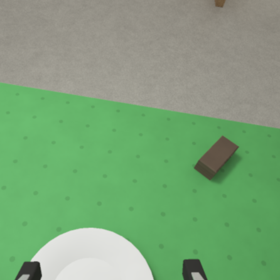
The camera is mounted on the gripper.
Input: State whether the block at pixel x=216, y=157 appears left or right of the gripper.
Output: From what I can see, right.
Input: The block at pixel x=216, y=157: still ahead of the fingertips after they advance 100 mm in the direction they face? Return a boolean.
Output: true
